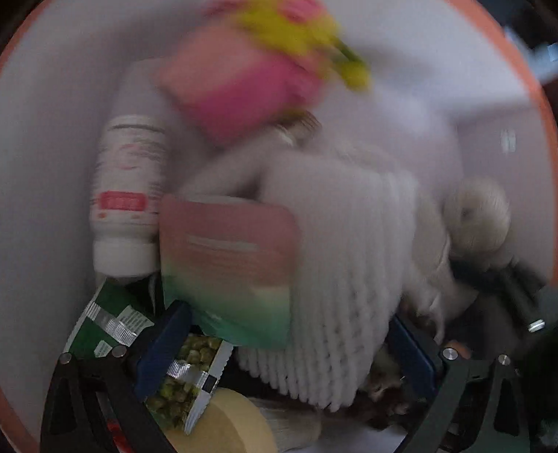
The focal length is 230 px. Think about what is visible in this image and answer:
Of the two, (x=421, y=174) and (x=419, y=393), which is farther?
(x=421, y=174)

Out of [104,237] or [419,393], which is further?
[104,237]

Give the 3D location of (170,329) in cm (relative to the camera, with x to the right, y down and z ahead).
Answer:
(-4.8, 4.5, 8.3)

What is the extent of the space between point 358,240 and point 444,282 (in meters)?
0.070

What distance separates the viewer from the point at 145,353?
6.3 cm

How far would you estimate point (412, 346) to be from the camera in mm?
70

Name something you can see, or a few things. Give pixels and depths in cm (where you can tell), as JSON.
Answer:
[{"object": "pink-to-green packet", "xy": [228, 269]}, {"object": "yellow round block", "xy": [224, 434]}, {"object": "white bottle", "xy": [129, 196], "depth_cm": 9.8}, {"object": "green pea snack bag", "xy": [173, 386]}]

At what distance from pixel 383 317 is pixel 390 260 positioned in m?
0.026

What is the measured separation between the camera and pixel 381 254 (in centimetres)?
8.5

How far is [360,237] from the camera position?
8.7 cm

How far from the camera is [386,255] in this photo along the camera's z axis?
0.277ft

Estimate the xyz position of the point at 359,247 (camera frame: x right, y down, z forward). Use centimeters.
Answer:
(3.3, 0.8, 8.7)

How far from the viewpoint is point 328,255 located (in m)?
0.091

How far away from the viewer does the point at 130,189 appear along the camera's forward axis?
3.87 inches

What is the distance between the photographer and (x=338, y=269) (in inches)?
3.54

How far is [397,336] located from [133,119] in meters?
0.177
